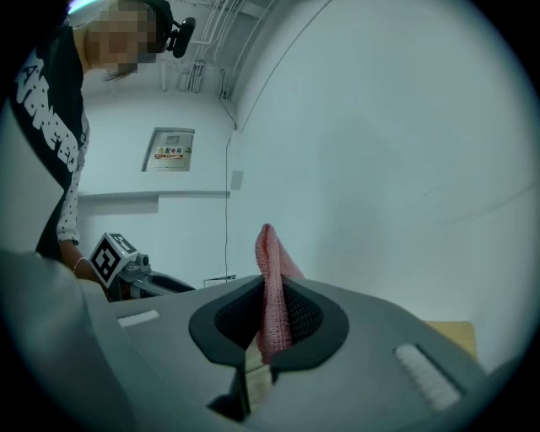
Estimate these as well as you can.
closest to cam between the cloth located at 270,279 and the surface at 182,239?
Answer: the cloth located at 270,279
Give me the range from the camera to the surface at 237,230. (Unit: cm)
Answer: 116.4 cm
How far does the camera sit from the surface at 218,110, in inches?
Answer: 53.1 in
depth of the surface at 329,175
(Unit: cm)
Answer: 40.1 cm
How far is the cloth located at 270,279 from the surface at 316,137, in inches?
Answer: 20.2 in
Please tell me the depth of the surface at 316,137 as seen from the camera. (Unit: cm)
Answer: 43.1 cm
